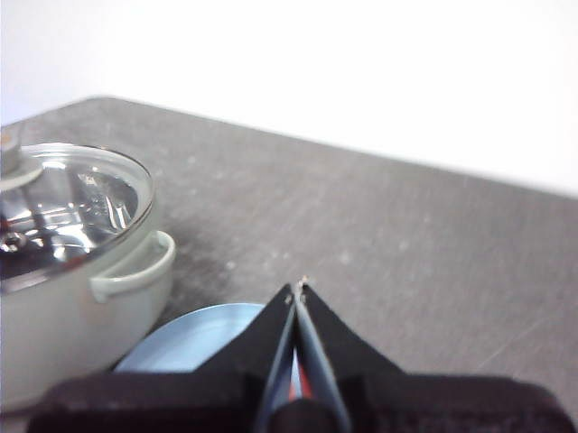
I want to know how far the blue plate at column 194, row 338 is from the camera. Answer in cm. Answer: Close to 39.5 centimetres.
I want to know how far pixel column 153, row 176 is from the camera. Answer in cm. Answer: Close to 69.1 centimetres.
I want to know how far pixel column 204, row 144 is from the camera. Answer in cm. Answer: Close to 80.8 centimetres.
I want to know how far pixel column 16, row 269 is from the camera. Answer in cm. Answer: Close to 43.9 centimetres.
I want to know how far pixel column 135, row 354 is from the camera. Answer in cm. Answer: Close to 36.1 centimetres.
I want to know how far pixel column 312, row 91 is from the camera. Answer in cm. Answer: Close to 80.9 centimetres.
